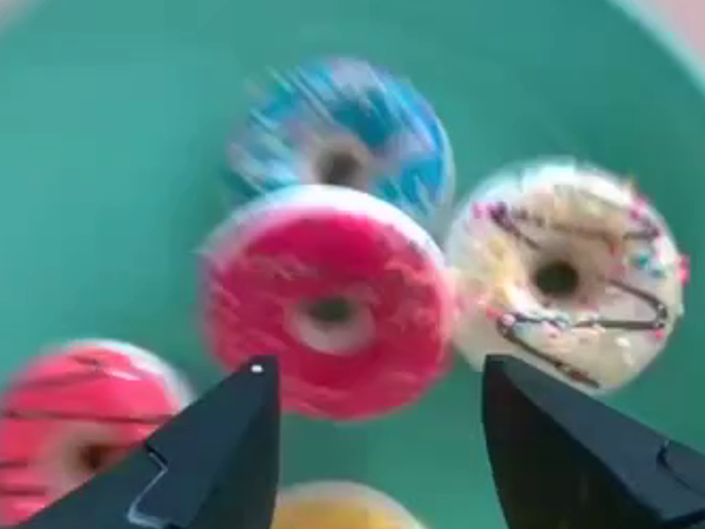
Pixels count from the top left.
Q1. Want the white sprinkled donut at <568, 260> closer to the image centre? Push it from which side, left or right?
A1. Right.

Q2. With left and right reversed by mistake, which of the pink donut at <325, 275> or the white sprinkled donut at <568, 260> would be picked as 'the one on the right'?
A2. The pink donut.

